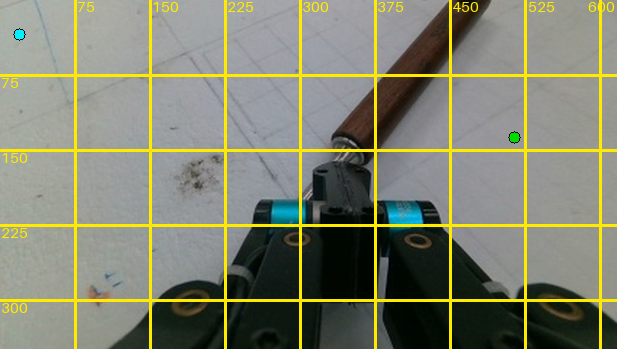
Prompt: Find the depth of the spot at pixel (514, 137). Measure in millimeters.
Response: Roughly 129 mm

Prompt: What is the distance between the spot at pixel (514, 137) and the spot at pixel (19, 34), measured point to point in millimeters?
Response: Roughly 278 mm

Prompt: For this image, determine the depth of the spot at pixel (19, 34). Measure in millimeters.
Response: Roughly 192 mm

